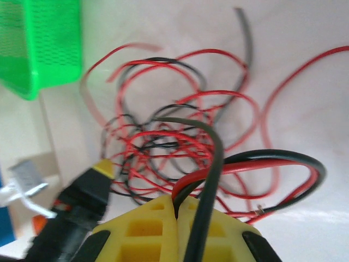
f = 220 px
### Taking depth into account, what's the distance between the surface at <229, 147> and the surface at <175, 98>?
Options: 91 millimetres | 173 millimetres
91 millimetres

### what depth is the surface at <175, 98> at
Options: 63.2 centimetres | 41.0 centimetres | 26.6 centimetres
26.6 centimetres

